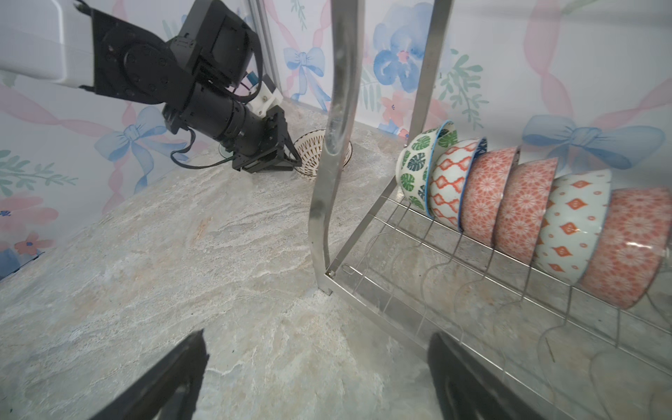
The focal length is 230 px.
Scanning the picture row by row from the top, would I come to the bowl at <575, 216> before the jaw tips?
Yes.
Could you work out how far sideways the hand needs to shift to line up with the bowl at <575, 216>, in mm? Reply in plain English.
Taken left-right from the claw, the bowl at <575, 216> is located 246 mm right.
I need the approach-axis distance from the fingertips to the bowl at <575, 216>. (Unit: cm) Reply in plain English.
Only counting the approach direction, the bowl at <575, 216> is forward of the fingertip plane by 13.2 cm.
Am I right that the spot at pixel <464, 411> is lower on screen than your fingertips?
Yes.
